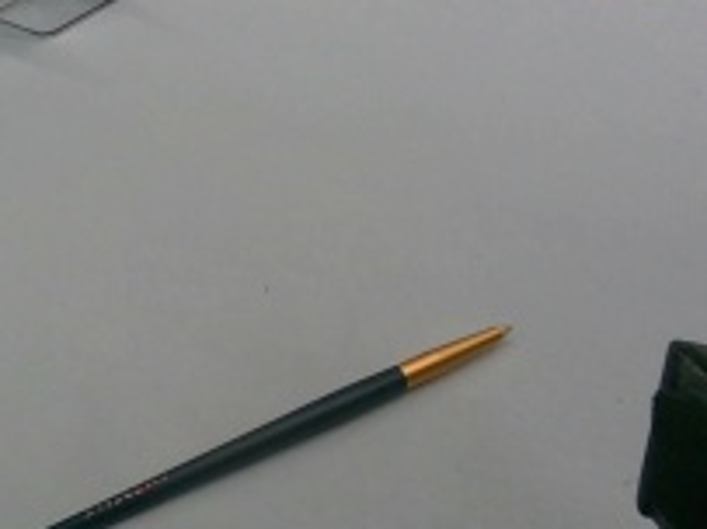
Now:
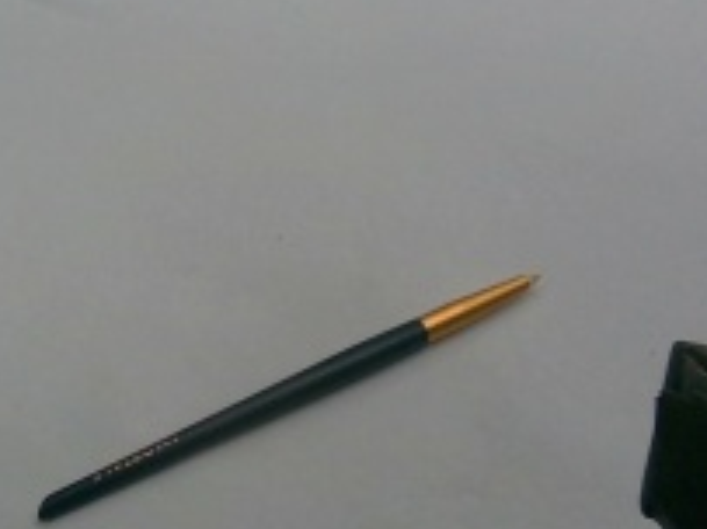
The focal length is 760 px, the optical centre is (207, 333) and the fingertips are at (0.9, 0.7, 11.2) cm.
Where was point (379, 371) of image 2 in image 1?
[359, 416]
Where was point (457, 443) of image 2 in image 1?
[435, 484]
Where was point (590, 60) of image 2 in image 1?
[560, 129]
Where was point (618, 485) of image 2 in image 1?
[589, 524]
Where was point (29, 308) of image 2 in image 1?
[25, 350]
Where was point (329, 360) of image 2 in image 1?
[312, 404]
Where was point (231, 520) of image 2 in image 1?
out of view
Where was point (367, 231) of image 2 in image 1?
[349, 284]
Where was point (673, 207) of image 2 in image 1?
[638, 264]
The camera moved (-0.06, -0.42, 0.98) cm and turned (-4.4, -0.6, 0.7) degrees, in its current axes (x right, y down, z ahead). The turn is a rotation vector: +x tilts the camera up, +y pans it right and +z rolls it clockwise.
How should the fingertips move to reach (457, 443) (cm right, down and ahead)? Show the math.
Same point in image 1: (435, 484)
Lens distortion: small
Without the rotation = (435, 484) rotated by (4.4, 0.6, -0.7) degrees = (442, 422)
Parallax in y = 422 - 443 = -21 px
Pixels from centre = 422 - 333 = 89 px
Depth = (focal length · move down - pixels from centre · move ahead) / parallax = (760 · (-0.42) - 89 · 0.98) / (-21) = (-319.2 - 87.22) / (-21) = -406.42 / (-21) = 19.4 cm
Right of the camera = (x - centre x) · depth / focal length = (457 - 207) · 19.4 / 760 = 6.4 cm
Down from the camera = (y - centre y) · depth / focal length = (443 - 333) · 19.4 / 760 = 2.8 cm
From the fingertips = (right, down, depth) - fingertips = (6.4, 2.8, 19.4) - (0.9, 0.7, 11.2) = (5.5, 2.1, 8.2) cm
Would the fingertips close on that exact spot? no
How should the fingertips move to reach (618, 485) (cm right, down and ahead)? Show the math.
Same point in image 1: (589, 524)
Lens distortion: small
Without the rotation = (589, 524) rotated by (4.4, 0.6, -0.7) degrees = (595, 459)
Parallax in y = 459 - 485 = -26 px
Pixels from centre = 459 - 333 = 126 px
Depth = (focal length · move down - pixels from centre · move ahead) / parallax = (760 · (-0.42) - 126 · 0.98) / (-26) = (-319.2 - 123.48) / (-26) = -442.68 / (-26) = 17.0 cm
Right of the camera = (x - centre x) · depth / focal length = (618 - 207) · 17.0 / 760 = 9.2 cm
Down from the camera = (y - centre y) · depth / focal length = (485 - 333) · 17.0 / 760 = 3.4 cm
From the fingertips = (right, down, depth) - fingertips = (9.2, 3.4, 17.0) - (0.9, 0.7, 11.2) = (8.3, 2.7, 5.8) cm
Would the fingertips close on that exact spot? no
